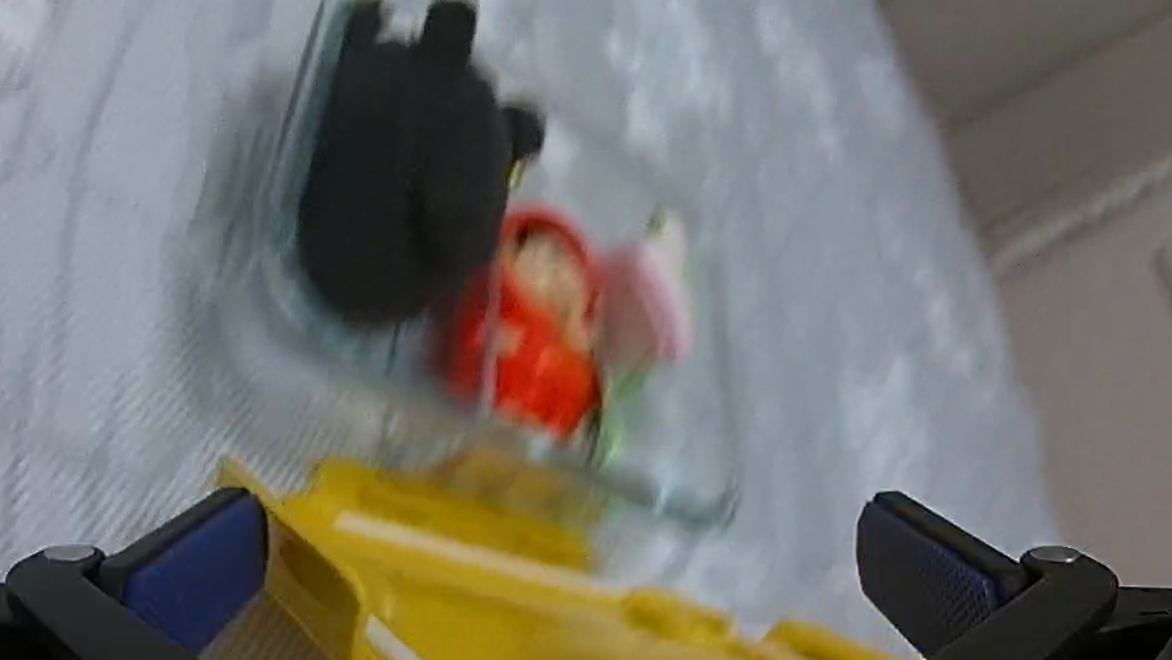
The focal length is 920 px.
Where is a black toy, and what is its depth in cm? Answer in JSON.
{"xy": [413, 160], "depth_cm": 22.4}
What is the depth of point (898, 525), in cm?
12.3
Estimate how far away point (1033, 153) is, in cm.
176.4
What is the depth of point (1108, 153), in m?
1.65
